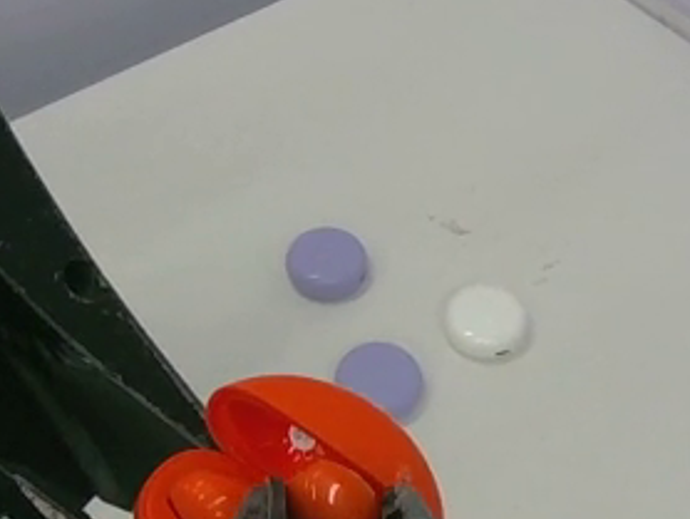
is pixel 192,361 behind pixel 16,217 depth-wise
yep
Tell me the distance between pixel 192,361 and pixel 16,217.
About 38.8 cm, straight-line.
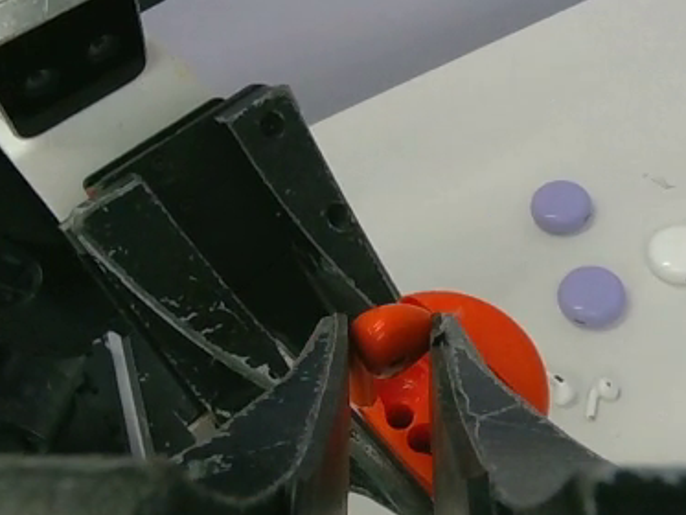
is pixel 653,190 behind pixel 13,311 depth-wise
yep
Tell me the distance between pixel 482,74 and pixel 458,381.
About 67.1 cm, straight-line.
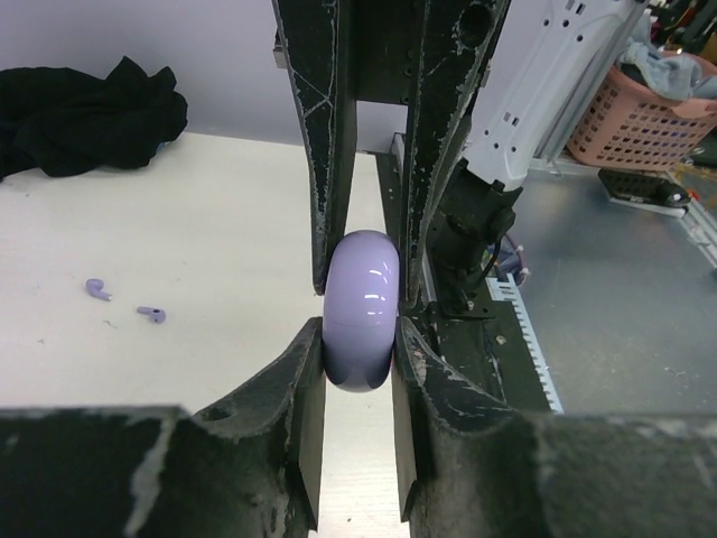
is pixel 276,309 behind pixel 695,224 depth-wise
nope
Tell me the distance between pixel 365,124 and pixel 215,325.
About 47.3 cm, straight-line.
